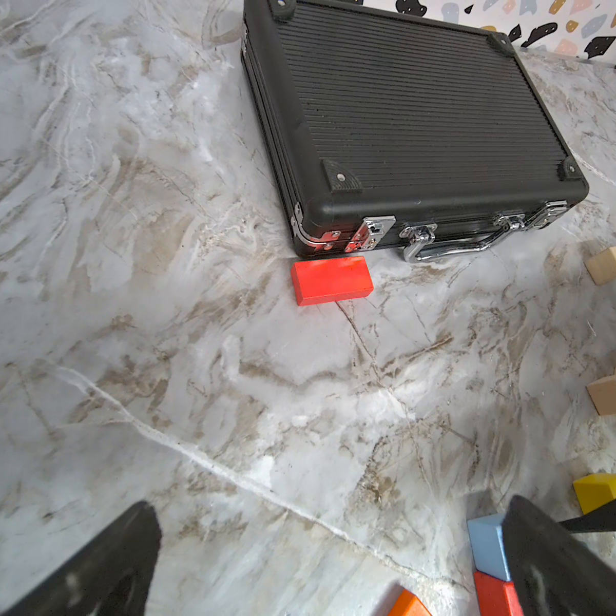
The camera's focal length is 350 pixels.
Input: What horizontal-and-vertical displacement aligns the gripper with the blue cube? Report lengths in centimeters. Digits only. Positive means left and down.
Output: [-10.6, +13.7]
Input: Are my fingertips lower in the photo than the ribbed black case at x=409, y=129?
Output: yes
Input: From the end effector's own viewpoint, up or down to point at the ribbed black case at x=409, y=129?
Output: up
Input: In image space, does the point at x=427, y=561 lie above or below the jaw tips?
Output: below
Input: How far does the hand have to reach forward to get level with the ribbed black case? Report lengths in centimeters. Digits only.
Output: 25.3
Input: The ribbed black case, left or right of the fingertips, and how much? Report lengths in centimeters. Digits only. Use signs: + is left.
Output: -6.4
